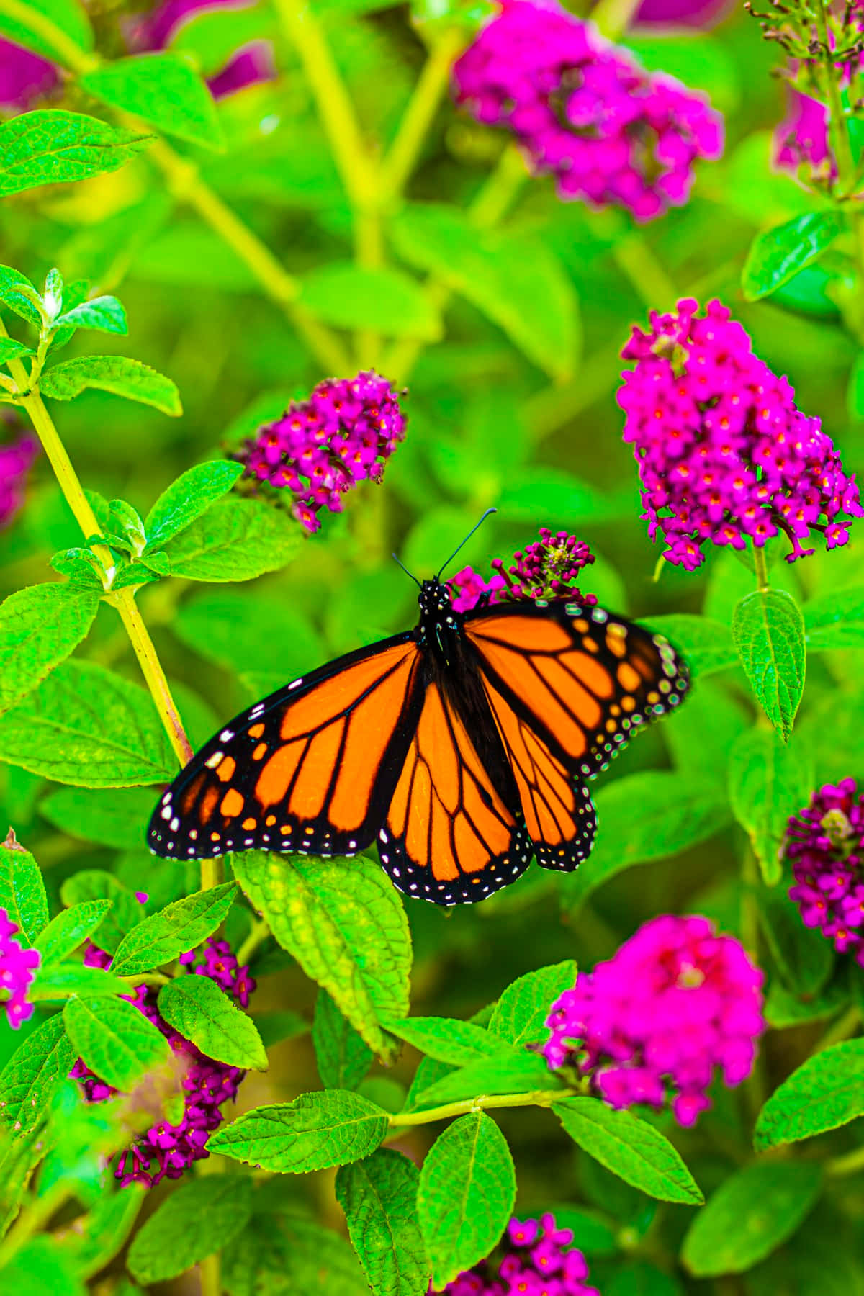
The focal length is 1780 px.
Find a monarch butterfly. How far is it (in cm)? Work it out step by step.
Position in the image: (432, 749)
Opposite edges: (147, 835), (684, 675)
Span in the image = sqrt((684 - 147)^2 + (835 - 675)^2) = 560 px
True span: about 9.6 cm
Distance from the camera = focal length * true span / span in the image = 1780 * 9.6 / 560 = 30.5 cm
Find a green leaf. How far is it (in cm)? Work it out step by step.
Position in the image: (338, 931)
Opposite edges: (253, 850), (406, 1014)
Span in the image = sqrt((406 - 253)^2 + (1014 - 850)^2) = 224 px
True span: about 3.5 cm
Distance from the camera = focal length * true span / span in the image = 1780 * 3.5 / 224 = 27.8 cm
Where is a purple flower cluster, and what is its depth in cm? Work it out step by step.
Position in the image: (197, 1076)
Opposite edges: (150, 1187), (207, 941)
Span in the image = sqrt((207 - 150)^2 + (1187 - 941)^2) = 253 px
True span: about 4.1 cm
Distance from the camera = focal length * true span / span in the image = 1780 * 4.1 / 253 = 28.8 cm
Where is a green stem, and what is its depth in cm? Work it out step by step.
Position in the image: (482, 1106)
Opposite edges: (390, 1120), (575, 1090)
Span in the image = sqrt((575 - 390)^2 + (1120 - 1090)^2) = 187 px
True span: about 2.9 cm
Distance from the camera = focal length * true span / span in the image = 1780 * 2.9 / 187 = 27.6 cm
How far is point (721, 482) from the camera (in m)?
0.279
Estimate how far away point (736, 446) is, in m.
0.278
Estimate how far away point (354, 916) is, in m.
0.282
